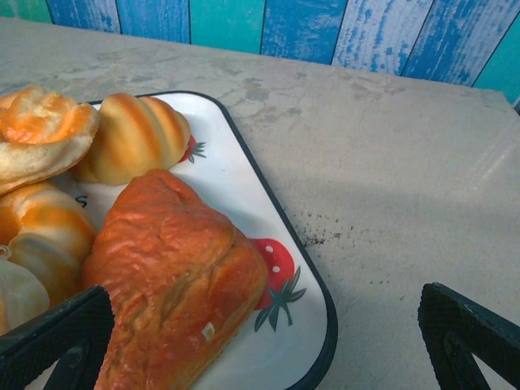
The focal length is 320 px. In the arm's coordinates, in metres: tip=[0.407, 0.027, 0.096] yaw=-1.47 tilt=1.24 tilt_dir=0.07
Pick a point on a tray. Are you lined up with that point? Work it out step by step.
Tray: pixel (282, 349)
Spot straight below the gripper: (248, 375)
Offset right in the picture: about 0.017 m
Offset up in the picture: about 0.012 m
Picture right, in the arm's axes = (cos(yaw), sin(yaw)) = (cos(-1.47), sin(-1.47)) = (0.101, -0.995)
Picture up, in the arm's axes = (-sin(yaw), cos(yaw)) = (0.995, 0.101)
Move = offset right * picture right + offset up * picture up = 0.017 * (0.101, -0.995) + 0.012 * (0.995, 0.101) = (0.014, -0.016) m
Target = tip + move = (0.407, 0.027) + (0.014, -0.016) = (0.421, 0.011) m
Distance to move = sqrt(0.014^2 + (-0.016)^2) = 0.021 m
Lined up (within 0.02 m)? 0.021 >= 0.02, so no
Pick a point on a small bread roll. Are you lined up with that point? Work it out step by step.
Small bread roll: pixel (143, 136)
Spot straight below the gripper: (248, 375)
Offset right in the picture: about -0.079 m
Offset up in the picture: about 0.133 m
Picture right, in the arm's axes = (cos(yaw), sin(yaw)) = (cos(-1.47), sin(-1.47)) = (0.101, -0.995)
Picture up, in the arm's axes = (-sin(yaw), cos(yaw)) = (0.995, 0.101)
Move = offset right * picture right + offset up * picture up = -0.079 * (0.101, -0.995) + 0.133 * (0.995, 0.101) = (0.124, 0.092) m
Target = tip + move = (0.407, 0.027) + (0.124, 0.092) = (0.531, 0.119) m
Distance to move = sqrt(0.124^2 + 0.092^2) = 0.154 m
Lined up (within 0.02 m)? 0.154 >= 0.02, so no
